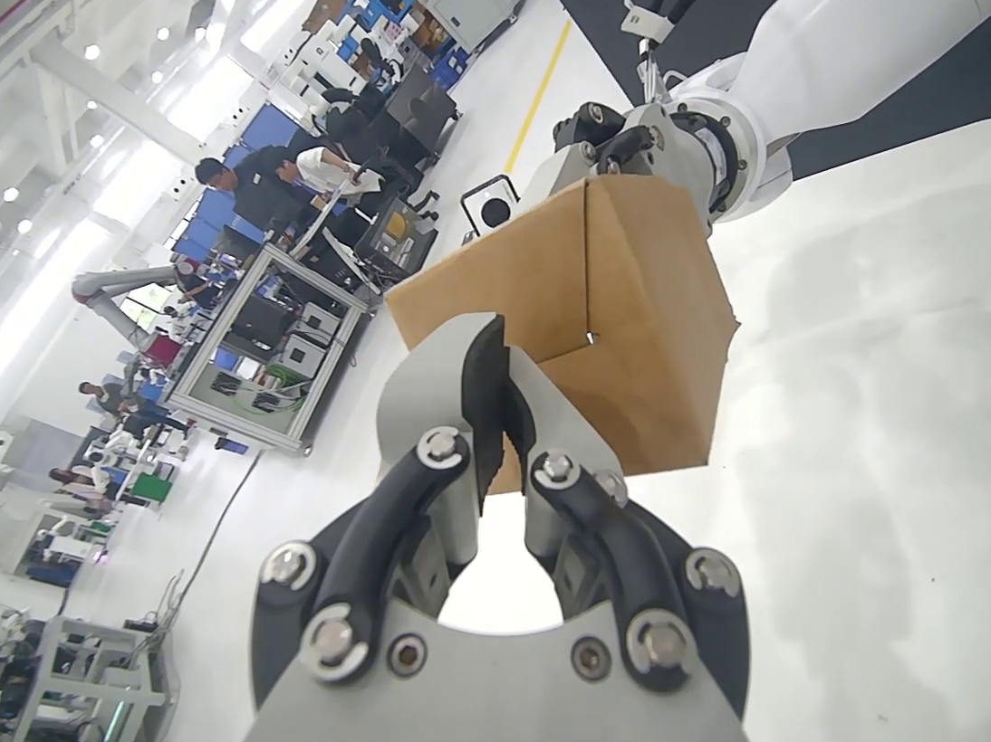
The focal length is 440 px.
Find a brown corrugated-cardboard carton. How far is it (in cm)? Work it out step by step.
Pixel: (616, 261)
Edges: (518, 218), (663, 469)
Span in pixels = √((663 − 518)² + (469 − 218)²) = 290 px
Physical span ≈ 9.0 cm
Distance from the camera = focal length × physical span / span in pixels = 440 × 9.0 / 290 = 13.7 cm
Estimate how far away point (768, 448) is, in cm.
38.3
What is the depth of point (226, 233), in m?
3.357
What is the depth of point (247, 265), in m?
2.909
